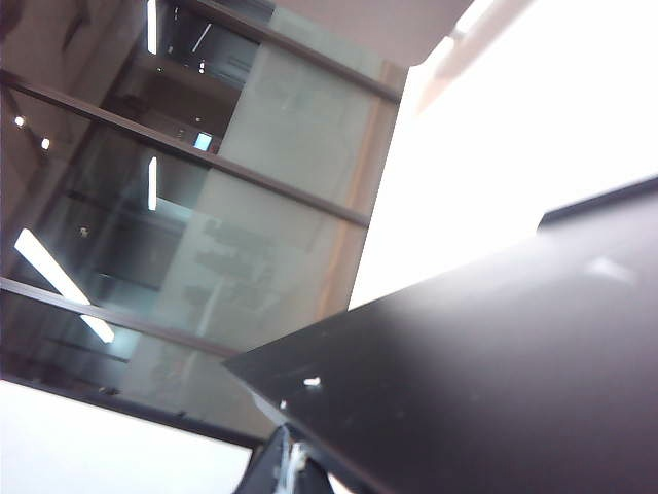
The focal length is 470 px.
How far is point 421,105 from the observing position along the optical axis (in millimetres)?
769

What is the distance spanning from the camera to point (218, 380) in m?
2.13

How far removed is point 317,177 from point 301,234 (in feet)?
1.09

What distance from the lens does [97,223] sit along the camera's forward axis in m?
2.23

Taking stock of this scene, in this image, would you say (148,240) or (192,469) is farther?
(148,240)

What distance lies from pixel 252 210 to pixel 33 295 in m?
1.03

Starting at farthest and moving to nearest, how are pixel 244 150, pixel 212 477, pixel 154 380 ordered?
pixel 244 150 → pixel 154 380 → pixel 212 477

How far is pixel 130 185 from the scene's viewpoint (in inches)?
90.21

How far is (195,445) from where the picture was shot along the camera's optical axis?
135.3 cm

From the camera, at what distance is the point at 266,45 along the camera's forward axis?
257.4 centimetres

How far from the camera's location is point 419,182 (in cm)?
65.3

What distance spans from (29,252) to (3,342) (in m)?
0.40

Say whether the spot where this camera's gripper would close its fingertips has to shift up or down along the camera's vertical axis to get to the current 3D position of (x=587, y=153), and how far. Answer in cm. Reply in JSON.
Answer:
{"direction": "up", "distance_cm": 10.6}

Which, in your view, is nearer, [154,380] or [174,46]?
[154,380]

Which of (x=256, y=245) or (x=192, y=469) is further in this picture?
(x=256, y=245)

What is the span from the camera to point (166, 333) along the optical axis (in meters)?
2.10

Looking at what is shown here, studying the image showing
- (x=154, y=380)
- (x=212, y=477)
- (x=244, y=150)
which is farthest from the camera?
(x=244, y=150)

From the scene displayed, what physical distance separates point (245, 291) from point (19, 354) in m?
0.99

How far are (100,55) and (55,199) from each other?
2.592 ft

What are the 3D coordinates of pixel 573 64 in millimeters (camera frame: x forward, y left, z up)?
(414, -210, 160)

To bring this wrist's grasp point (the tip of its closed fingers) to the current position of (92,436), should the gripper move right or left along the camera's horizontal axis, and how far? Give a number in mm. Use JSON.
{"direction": "left", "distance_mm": 648}

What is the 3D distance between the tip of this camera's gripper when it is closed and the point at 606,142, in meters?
0.34

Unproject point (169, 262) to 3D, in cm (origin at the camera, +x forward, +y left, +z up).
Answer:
(227.0, 80.4, -8.4)

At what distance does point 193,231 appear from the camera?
7.341ft

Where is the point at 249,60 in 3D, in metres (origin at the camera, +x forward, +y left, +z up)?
(2.596, 0.474, 1.025)

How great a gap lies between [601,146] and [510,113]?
0.16m

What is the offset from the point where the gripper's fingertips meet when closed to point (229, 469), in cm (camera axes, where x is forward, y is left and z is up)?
(122.3, 28.6, -59.2)
